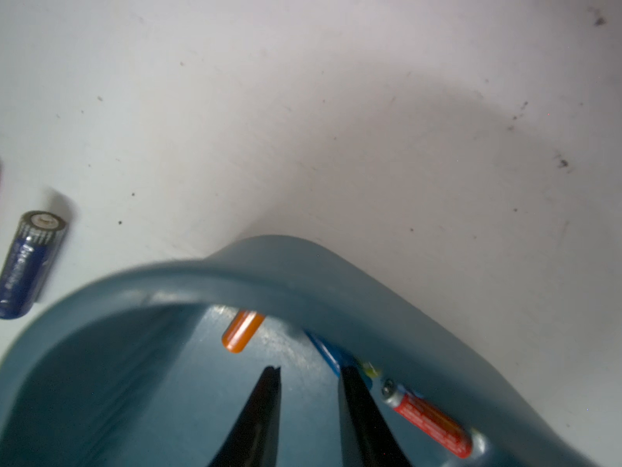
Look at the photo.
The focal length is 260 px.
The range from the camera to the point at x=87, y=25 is 8.7 centimetres.
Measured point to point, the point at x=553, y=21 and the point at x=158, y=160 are 13.6 centimetres apart.
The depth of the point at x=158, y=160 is 9.6 centimetres.
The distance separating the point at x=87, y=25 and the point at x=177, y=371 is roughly 13.0 centimetres.
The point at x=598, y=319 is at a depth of 10.4 centimetres.
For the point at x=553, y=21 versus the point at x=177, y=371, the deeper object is the point at x=177, y=371.
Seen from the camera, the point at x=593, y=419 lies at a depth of 11.5 centimetres.
